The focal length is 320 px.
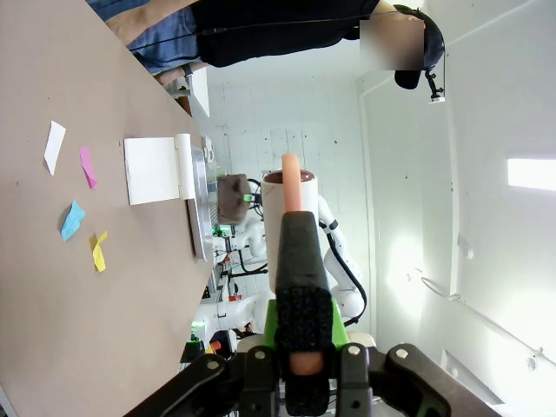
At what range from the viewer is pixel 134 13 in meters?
0.528

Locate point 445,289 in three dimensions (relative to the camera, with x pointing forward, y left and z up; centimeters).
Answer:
(247.3, -148.1, -67.5)

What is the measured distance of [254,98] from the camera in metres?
3.887

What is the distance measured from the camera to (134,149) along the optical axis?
1.452 feet

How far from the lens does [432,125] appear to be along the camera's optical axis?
2.483 meters

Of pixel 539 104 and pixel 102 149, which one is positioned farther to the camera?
pixel 539 104

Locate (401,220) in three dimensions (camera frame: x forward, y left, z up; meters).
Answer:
(3.227, -1.334, -0.071)

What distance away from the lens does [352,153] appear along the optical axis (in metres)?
3.957

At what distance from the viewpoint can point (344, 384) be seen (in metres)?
0.078

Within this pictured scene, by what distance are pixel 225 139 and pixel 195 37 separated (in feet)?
10.879

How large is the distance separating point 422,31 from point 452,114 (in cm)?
187.6

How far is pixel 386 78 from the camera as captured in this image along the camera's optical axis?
3185 millimetres

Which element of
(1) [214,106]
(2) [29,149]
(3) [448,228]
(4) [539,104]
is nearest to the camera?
(2) [29,149]

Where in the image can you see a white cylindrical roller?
[271,235]

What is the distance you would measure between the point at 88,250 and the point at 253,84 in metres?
3.965

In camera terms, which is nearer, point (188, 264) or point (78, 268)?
point (78, 268)

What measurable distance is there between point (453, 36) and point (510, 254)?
5.617ft

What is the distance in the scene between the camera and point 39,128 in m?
0.218
